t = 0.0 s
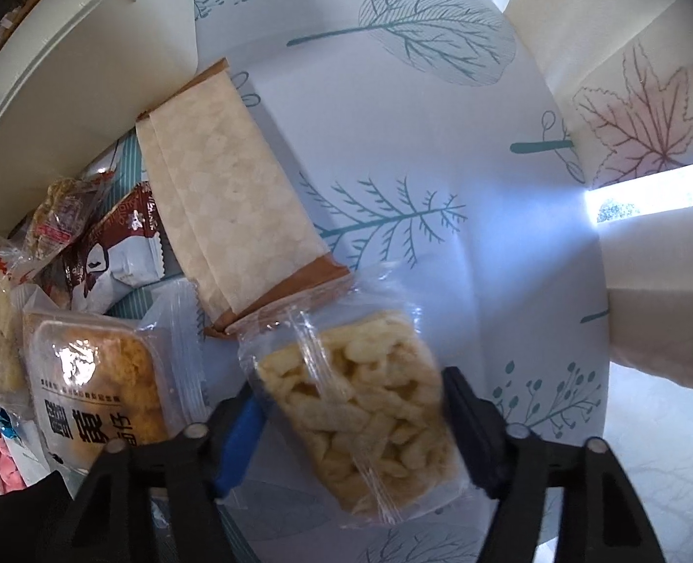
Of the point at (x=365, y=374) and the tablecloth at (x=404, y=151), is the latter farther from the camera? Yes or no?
Yes.
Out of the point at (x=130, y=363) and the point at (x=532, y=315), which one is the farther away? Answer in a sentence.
The point at (x=532, y=315), it's more distant.
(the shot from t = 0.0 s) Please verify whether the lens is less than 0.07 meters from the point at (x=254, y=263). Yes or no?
No.
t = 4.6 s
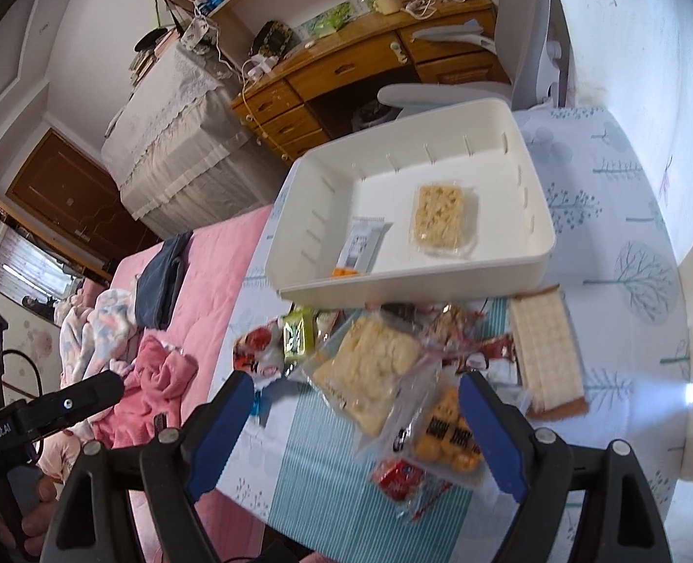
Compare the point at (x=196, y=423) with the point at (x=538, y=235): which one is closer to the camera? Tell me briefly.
Closer: the point at (x=196, y=423)
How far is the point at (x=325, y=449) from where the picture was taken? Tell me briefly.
Somewhere near 0.308 meters.
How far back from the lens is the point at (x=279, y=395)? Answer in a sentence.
The depth is 0.377 meters.
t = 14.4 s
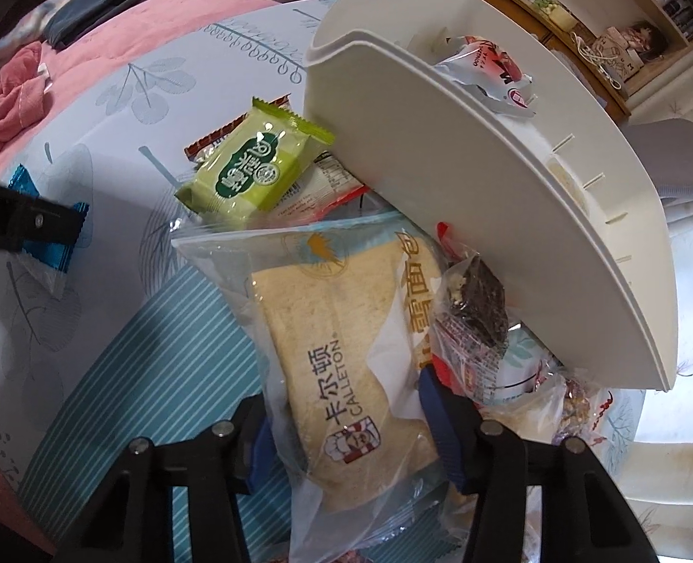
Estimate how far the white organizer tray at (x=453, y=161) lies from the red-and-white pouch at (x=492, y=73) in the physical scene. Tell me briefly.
Around 0.154 meters, point to point.
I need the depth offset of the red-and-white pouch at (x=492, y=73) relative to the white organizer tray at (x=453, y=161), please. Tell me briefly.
Roughly 0.066 meters farther from the camera.
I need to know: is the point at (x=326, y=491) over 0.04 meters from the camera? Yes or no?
Yes.
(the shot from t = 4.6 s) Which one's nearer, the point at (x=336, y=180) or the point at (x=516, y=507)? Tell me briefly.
The point at (x=516, y=507).
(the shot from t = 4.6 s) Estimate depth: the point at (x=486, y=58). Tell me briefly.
0.738 meters or so.
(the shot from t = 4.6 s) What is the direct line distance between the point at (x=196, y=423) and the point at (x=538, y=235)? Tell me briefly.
0.316 meters or so.
